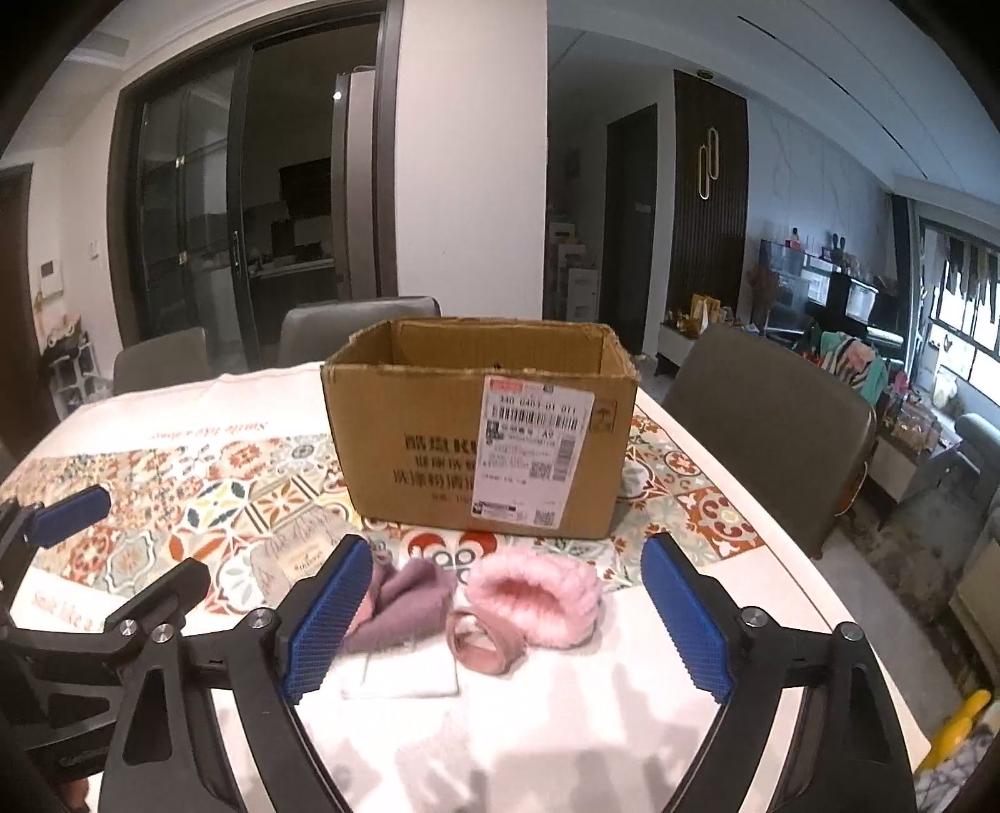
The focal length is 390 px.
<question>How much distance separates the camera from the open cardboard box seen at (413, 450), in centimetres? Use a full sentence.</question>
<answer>The open cardboard box seen at (413, 450) appears at a camera distance of 28.9 cm.</answer>
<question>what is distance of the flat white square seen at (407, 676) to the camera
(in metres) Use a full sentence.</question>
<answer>From the lens, the flat white square seen at (407, 676) is about 0.209 m away.</answer>
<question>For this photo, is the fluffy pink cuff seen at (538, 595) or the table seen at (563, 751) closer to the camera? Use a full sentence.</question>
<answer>Of the fluffy pink cuff seen at (538, 595) and the table seen at (563, 751), nearest the camera position is the table.</answer>
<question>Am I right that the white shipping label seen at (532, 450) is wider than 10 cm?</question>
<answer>no</answer>
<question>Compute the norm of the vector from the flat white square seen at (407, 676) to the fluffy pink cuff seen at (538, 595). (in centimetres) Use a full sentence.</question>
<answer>A string stretched from the flat white square seen at (407, 676) to the fluffy pink cuff seen at (538, 595) would measure 10.6 cm.</answer>
